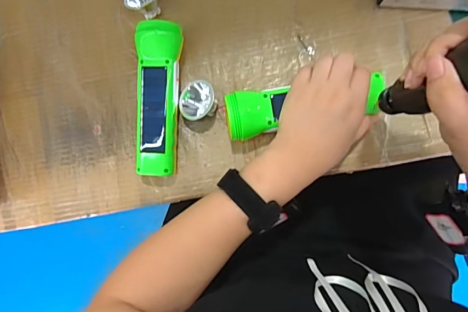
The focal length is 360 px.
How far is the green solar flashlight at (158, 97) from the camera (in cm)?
40.3
